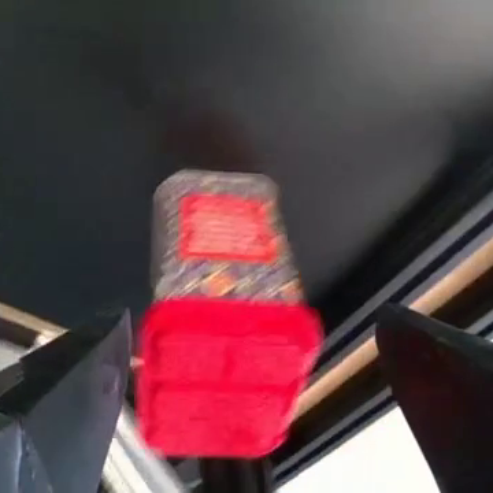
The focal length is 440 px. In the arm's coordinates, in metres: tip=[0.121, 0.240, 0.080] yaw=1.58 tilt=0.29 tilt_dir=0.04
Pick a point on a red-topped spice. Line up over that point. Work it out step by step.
Red-topped spice: at (214, 326)
Where the gripper would land: (254, 277)
Offset right in the picture ≈ -0.011 m
Offset up in the picture ≈ -0.008 m
Picture right, in the arm's axes = (cos(yaw), sin(yaw)) = (cos(1.58), sin(1.58)) = (-0.009, 1.000)
Picture up, in the arm's axes = (-sin(yaw), cos(yaw)) = (-1.000, -0.009)
Move = offset right × picture right + offset up × picture up = -0.011 × (-0.009, 1.000) + (-0.008) × (-1.000, -0.009) = (0.008, -0.011) m
Goal = tip + move = (0.121, 0.240) + (0.008, -0.011) = (0.129, 0.229) m
Distance to move = √(0.008² + (-0.011)²) = 0.014 m
Lined up before moving (within 0.02 m)? 0.014 < 0.02, so yes
